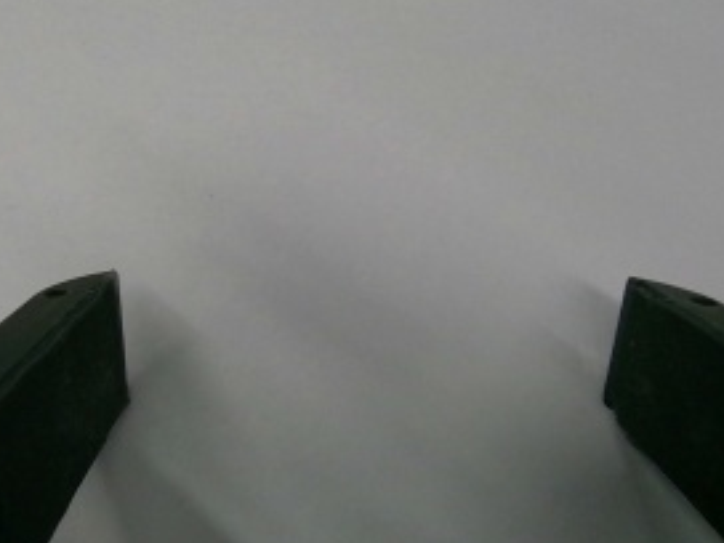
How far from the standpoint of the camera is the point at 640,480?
9.9 cm

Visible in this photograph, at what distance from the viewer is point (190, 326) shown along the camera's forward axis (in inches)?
4.07

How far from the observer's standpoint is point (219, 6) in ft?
0.465

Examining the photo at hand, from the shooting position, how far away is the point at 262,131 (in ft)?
0.408

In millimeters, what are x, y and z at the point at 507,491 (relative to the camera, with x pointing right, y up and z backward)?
(23, -35, -96)

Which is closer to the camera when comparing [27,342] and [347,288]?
[27,342]

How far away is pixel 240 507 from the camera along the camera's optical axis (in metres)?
0.091

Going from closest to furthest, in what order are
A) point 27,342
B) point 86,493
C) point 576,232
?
1. point 27,342
2. point 86,493
3. point 576,232

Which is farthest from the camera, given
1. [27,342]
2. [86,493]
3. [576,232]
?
[576,232]

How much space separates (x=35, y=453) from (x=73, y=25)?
0.380 ft

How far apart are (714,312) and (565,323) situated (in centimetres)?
3.4

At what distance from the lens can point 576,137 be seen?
130mm

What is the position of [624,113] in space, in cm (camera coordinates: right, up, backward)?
(5.8, 3.6, -13.4)

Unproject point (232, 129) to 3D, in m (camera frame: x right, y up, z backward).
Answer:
(-0.028, 0.031, -0.124)

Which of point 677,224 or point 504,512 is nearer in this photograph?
point 504,512

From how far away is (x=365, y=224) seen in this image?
0.380 ft

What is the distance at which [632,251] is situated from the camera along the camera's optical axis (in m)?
0.118

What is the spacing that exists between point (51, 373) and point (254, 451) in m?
0.040

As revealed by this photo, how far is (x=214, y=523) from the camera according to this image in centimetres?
8.9

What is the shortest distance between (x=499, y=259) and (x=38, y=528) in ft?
0.287

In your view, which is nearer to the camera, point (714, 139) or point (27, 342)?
point (27, 342)

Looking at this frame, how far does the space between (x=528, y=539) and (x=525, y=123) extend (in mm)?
84
